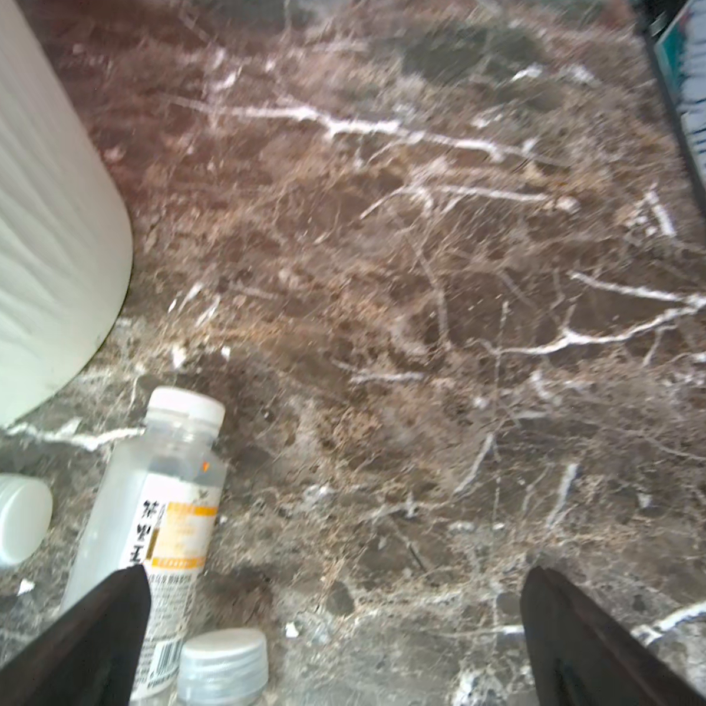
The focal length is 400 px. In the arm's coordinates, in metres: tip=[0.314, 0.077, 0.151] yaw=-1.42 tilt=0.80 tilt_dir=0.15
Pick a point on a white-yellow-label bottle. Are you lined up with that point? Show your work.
White-yellow-label bottle: pixel (150, 525)
Spot straight below the gripper: (328, 542)
Error right in the picture ≈ -0.079 m
Error up in the picture ≈ 0.011 m
Picture right, in the arm's axes = (cos(yaw), sin(yaw)) = (cos(-1.42), sin(-1.42)) = (0.150, -0.989)
Picture up, in the arm's axes = (-sin(yaw), cos(yaw)) = (0.989, 0.150)
Move = error right × picture right + error up × picture up = -0.079 × (0.150, -0.989) + 0.011 × (0.989, 0.150) = (-0.001, 0.080) m
New position = tip + move = (0.314, 0.077) + (-0.001, 0.080) = (0.313, 0.157) m
Distance to move = √((-0.001)² + 0.080²) = 0.080 m
Lined up (within 0.02 m)? 0.080 ≥ 0.02, so no
